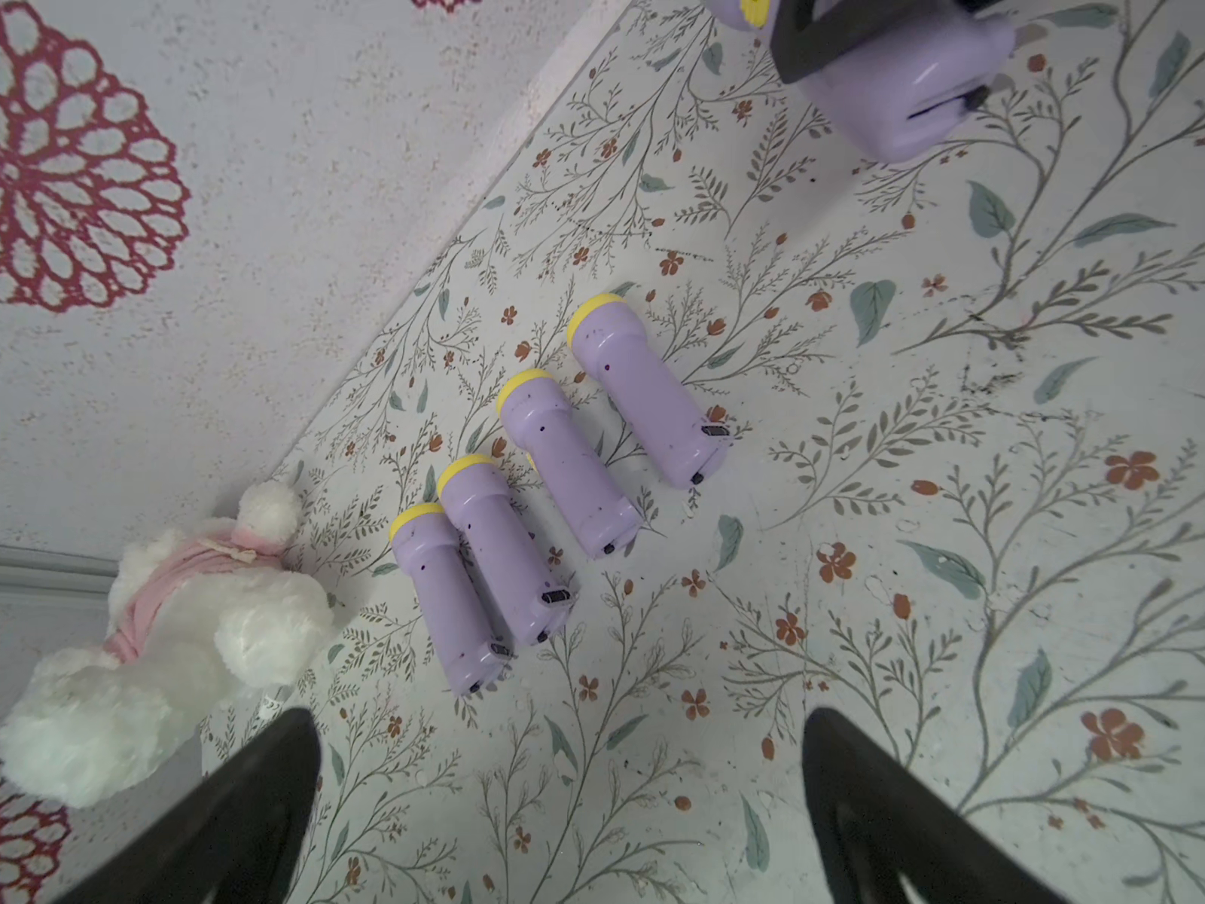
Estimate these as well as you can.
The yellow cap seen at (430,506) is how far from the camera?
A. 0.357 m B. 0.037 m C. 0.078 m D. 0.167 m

A

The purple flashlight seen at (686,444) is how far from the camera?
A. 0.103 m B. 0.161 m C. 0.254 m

C

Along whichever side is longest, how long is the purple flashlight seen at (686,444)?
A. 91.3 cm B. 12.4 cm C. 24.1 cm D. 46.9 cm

B

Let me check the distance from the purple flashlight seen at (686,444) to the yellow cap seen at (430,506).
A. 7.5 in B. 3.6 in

A

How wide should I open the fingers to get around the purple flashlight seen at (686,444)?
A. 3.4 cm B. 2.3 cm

A

